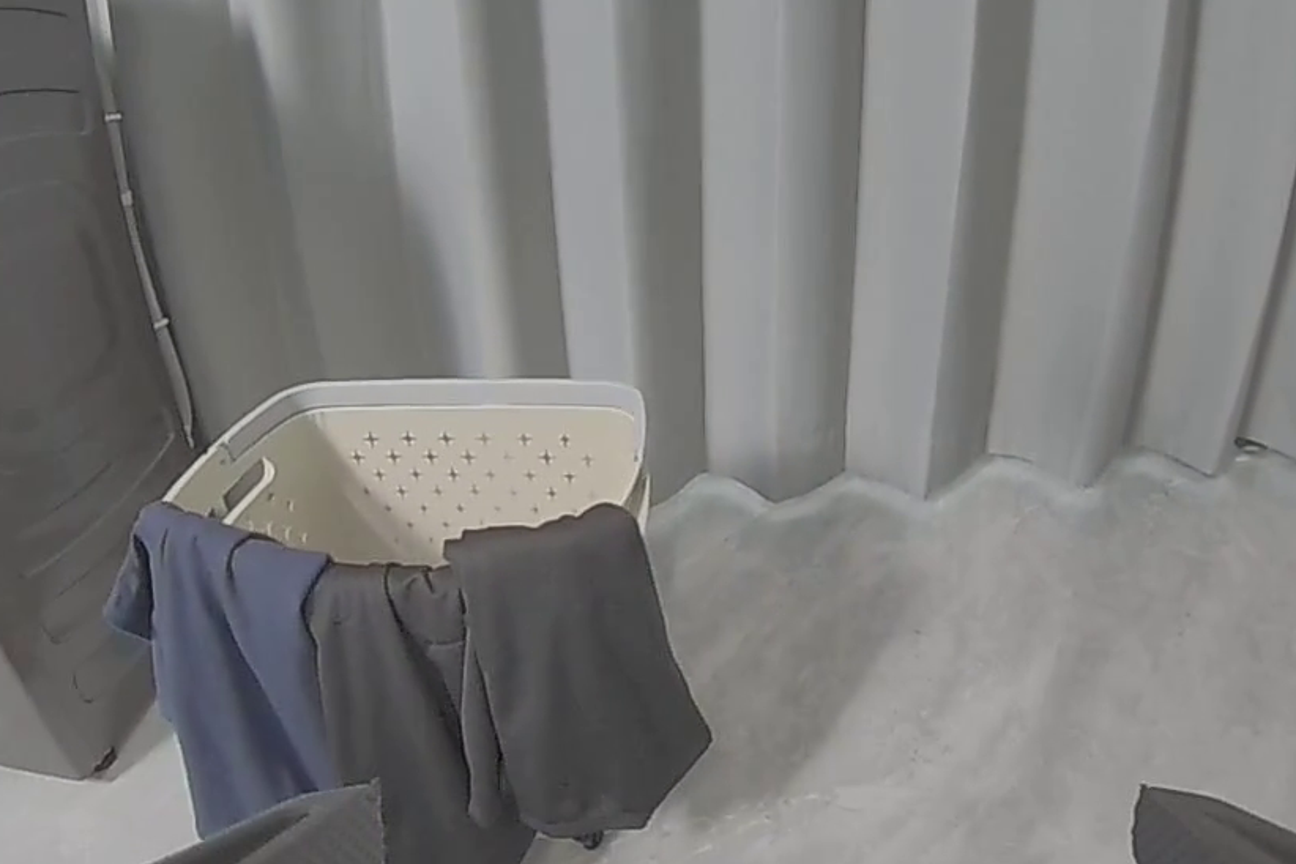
Can you tell how far the dark garment at (603,727) is from the camera? Measure in inches. Round it. Tell me briefly.
Answer: About 22 inches from the camera.
Do you know how wide the dark garment at (603,727) is? Measure in inches. Round it. Tell me briefly.
Answer: Somewhere near 5 inches.
Work out whether the blue garment at (215,592) or the basket is the more distant one. Answer in a sentence.
Answer: That's the basket.
How far would I have to move to get from the blue garment at (215,592) to the dark garment at (603,727) in a straight line? Measure in inches. Round it. Answer in a sentence.
Answer: It's about 12 inches.
